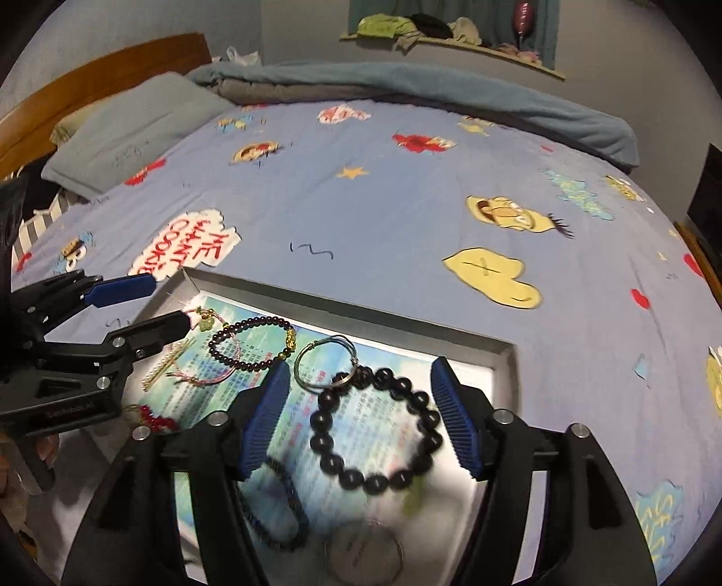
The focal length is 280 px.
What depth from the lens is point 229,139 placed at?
22.28 inches

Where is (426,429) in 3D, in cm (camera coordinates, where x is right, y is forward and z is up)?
(4.2, 15.3, -8.2)

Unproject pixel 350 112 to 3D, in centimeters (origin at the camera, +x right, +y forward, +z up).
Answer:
(-1.9, 65.6, 51.0)

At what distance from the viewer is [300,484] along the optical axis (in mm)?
139

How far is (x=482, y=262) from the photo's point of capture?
25.6 cm

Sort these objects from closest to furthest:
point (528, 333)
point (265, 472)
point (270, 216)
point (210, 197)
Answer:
point (265, 472)
point (528, 333)
point (270, 216)
point (210, 197)

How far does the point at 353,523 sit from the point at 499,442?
0.12 m

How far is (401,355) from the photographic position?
0.631ft

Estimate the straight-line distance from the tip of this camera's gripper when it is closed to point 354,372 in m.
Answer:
0.05

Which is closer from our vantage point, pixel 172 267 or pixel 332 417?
pixel 332 417

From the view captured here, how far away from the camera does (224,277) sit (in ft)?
0.71

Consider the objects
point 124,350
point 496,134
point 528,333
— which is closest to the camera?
point 124,350

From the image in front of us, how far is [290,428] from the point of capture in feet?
0.54

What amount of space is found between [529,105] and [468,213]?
2.344 feet

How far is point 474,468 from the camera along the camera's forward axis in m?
0.06

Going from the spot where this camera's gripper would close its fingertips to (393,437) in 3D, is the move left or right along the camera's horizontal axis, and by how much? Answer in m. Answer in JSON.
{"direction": "right", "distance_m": 0.021}

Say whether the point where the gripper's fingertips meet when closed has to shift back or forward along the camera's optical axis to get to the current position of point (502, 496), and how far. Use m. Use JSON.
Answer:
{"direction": "back", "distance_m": 0.084}

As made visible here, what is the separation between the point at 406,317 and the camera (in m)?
0.18

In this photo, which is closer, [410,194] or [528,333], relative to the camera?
[528,333]

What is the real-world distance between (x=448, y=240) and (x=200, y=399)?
0.28 m

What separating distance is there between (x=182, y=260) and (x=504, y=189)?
0.46 metres

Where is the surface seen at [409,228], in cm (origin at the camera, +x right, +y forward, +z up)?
(5.7, 29.9, 7.4)

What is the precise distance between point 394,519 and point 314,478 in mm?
55

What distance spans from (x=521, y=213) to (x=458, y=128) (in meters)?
0.42

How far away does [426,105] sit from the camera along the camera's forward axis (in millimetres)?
739

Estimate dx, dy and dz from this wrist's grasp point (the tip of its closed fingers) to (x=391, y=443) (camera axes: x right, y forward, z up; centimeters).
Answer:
(2.0, 2.6, -5.6)

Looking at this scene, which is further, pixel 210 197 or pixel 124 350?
pixel 210 197
